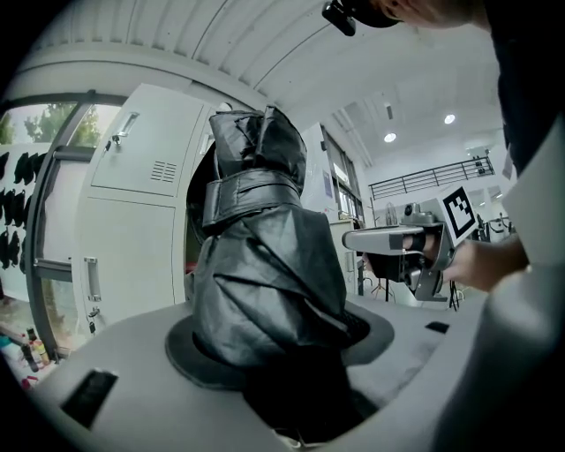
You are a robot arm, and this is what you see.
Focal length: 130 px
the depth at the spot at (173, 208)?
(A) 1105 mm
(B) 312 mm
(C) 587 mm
B
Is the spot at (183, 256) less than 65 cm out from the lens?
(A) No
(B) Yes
B
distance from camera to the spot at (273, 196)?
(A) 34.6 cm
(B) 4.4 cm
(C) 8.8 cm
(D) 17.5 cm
C
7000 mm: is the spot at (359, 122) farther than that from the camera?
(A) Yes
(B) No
B
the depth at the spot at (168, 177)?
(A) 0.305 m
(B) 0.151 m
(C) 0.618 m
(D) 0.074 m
A
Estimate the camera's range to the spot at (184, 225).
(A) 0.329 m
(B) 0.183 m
A
